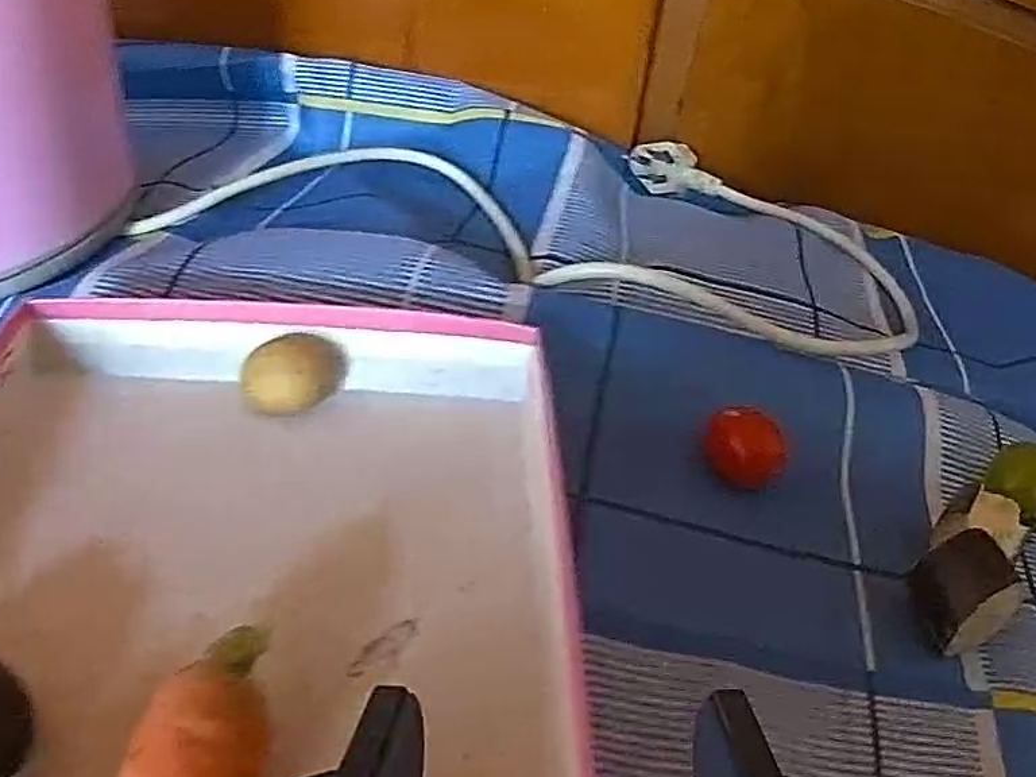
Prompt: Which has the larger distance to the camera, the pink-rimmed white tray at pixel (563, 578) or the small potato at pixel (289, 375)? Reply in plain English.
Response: the small potato

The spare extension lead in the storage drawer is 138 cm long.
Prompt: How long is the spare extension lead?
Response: The spare extension lead is 138 cm long.

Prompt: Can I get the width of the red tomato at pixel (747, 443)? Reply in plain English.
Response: Around 1.2 in across.

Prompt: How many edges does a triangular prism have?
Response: Nine edges

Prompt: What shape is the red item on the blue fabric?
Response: Roughly round

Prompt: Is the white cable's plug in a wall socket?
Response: No, the plug is lying loose on the checked fabric.

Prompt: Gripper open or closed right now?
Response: The gripper is open, with its two fingers apart.

